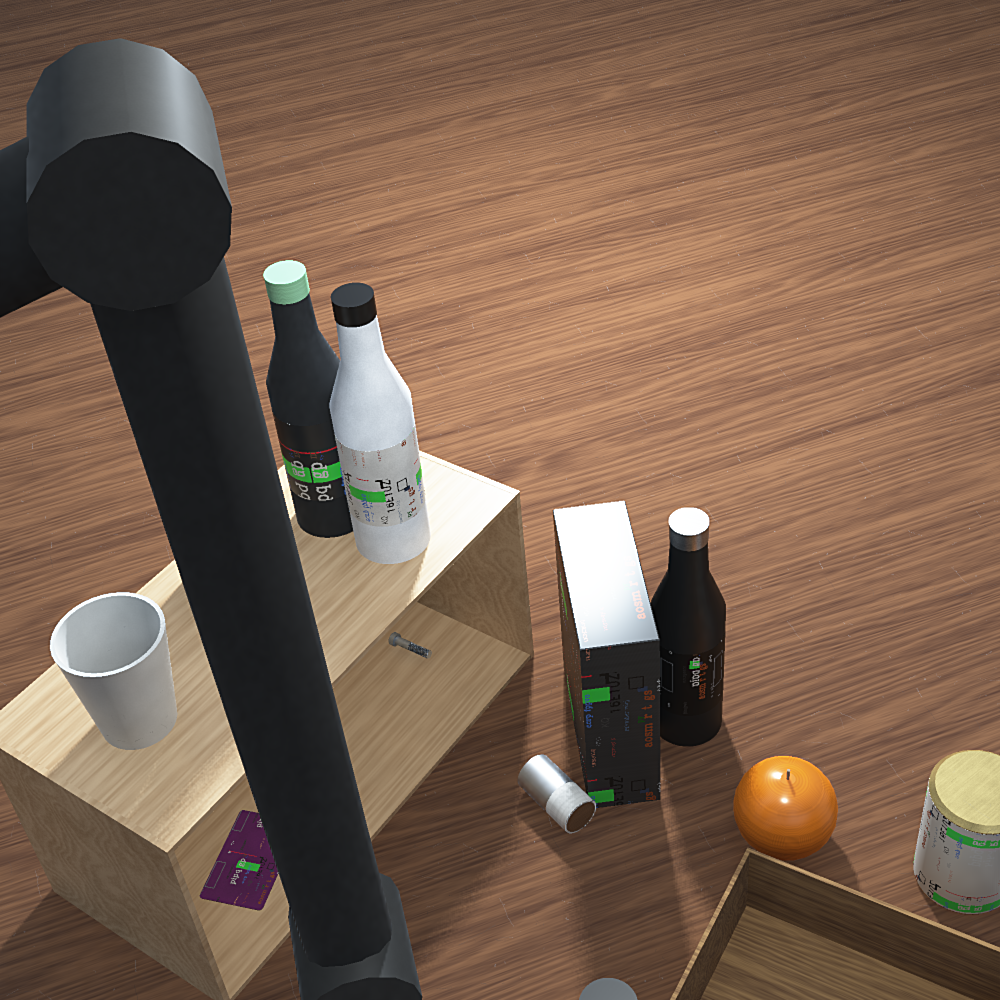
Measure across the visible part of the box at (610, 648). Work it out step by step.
Actual span ≈ 24.4 cm
Edge pixels: (593, 505), (630, 803)
Span in pixels = √((630 - 593)² + (803 - 505)²) = 300 px
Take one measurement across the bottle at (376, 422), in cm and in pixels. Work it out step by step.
Actual span ≈ 5.8 cm
Edge pixels: (334, 429), (413, 416)
Span in pixels = √((413 - 334)² + (429 - 416)²) = 80 px
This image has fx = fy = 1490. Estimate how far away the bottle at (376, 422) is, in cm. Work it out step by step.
Depth = focal length × actual span / span in pixels = 1490 × 5.8 / 80 = 108.0 cm
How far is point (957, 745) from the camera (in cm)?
123.5
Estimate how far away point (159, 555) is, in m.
1.48
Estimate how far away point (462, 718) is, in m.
1.29
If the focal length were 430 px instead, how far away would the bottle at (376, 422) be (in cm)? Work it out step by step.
Depth = focal length × actual span / span in pixels = 430 × 5.8 / 80 = 31.2 cm
